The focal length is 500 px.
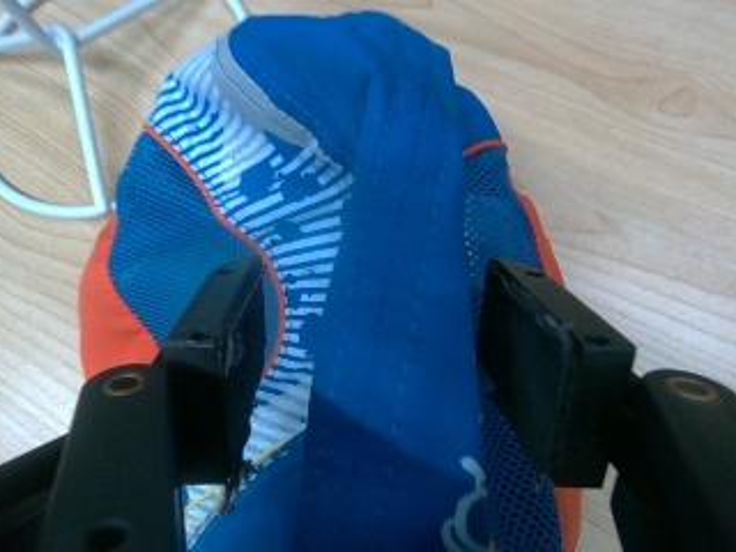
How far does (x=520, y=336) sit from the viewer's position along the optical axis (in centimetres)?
8.8

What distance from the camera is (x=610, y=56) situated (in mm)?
208

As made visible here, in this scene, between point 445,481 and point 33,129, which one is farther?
point 33,129

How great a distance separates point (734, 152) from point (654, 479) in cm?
17.7

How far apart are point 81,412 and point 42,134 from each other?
203 millimetres

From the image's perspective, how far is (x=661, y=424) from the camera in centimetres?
6.4

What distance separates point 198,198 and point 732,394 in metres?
0.13

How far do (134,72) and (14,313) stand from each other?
0.12 meters

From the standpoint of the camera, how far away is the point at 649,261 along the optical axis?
18.4 cm

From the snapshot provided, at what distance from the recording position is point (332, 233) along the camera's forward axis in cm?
13.6

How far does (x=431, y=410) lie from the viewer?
0.07 meters

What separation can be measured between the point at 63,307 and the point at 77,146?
73mm

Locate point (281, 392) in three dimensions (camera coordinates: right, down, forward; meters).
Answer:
(-0.023, 0.031, 0.132)

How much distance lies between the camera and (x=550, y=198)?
7.55 inches

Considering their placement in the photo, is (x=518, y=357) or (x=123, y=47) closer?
(x=518, y=357)

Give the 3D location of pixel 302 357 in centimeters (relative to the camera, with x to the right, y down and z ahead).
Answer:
(-1.8, 2.3, 13.7)

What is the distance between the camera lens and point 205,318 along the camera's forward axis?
77 mm

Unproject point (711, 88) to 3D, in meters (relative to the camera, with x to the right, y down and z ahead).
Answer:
(0.130, -0.071, 0.202)

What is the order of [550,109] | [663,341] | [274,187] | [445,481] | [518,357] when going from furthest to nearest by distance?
[550,109]
[663,341]
[274,187]
[518,357]
[445,481]

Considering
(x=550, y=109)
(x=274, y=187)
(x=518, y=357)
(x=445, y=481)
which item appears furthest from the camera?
(x=550, y=109)

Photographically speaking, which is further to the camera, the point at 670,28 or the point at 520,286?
the point at 670,28

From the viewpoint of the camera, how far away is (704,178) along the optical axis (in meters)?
0.19
